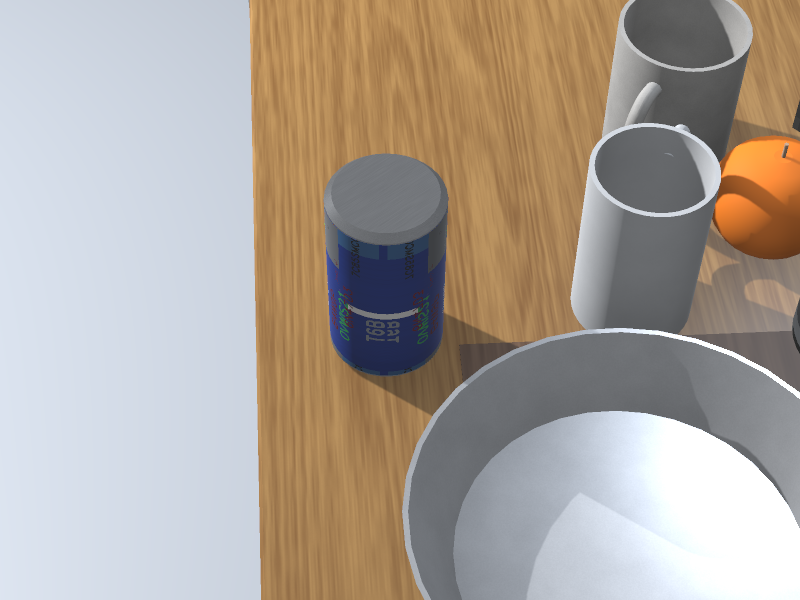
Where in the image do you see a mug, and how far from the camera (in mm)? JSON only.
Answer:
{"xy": [637, 246], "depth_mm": 835}

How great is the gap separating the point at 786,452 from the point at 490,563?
0.564ft

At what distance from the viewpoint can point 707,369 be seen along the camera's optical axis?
84.9 centimetres

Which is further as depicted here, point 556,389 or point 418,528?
point 556,389

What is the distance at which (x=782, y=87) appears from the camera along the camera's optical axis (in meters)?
1.047

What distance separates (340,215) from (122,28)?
1.741 m

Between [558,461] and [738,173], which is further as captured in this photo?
[738,173]

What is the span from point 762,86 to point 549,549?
15.75 inches

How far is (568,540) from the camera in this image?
81.5 centimetres

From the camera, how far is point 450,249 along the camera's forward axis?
0.952 meters

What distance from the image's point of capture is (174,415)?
6.472 feet

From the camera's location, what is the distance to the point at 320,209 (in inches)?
38.31

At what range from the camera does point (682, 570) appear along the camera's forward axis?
0.804 m

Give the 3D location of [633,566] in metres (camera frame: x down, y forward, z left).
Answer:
(0.139, 0.805, -0.122)

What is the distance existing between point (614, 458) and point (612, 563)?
6.6cm

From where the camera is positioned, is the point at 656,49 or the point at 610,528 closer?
the point at 610,528

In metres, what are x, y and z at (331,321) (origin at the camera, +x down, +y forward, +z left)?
(0.012, 0.882, 0.039)

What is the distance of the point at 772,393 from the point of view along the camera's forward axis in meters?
0.833
